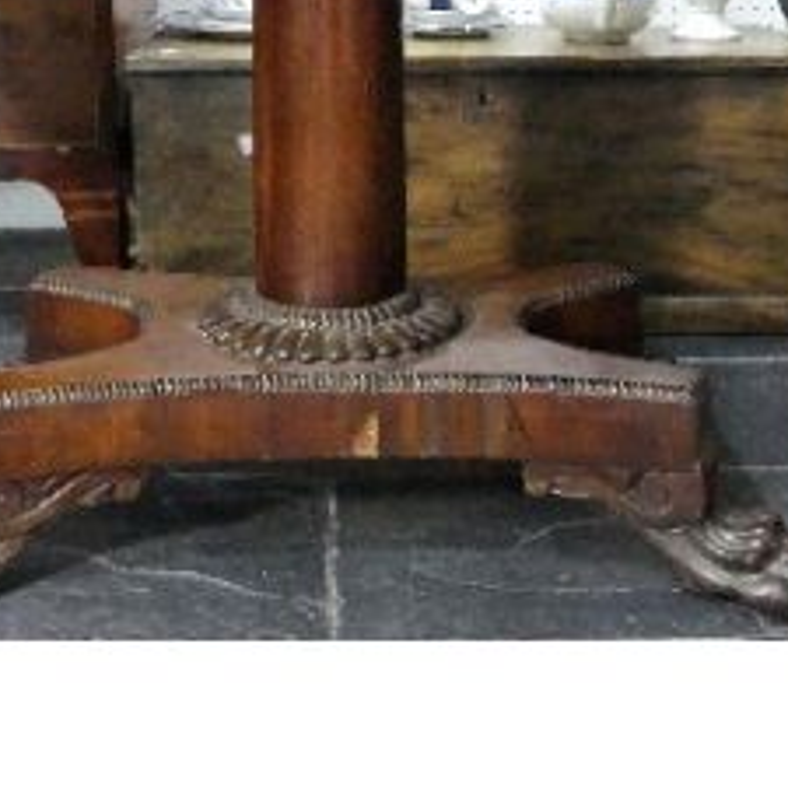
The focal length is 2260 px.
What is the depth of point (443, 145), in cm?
225.8
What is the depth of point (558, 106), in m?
2.241
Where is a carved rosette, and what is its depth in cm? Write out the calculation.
Location: (330, 327)
Edge pixels: (201, 330), (460, 323)
Apparent size = √((460 − 201)² + (330 − 323)²) = 259 px
True size ≈ 20.5 cm
Depth = focal length × true size ÷ apparent size = 2260 × 20.5 ÷ 259 = 178.9 cm
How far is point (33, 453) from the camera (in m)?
1.706
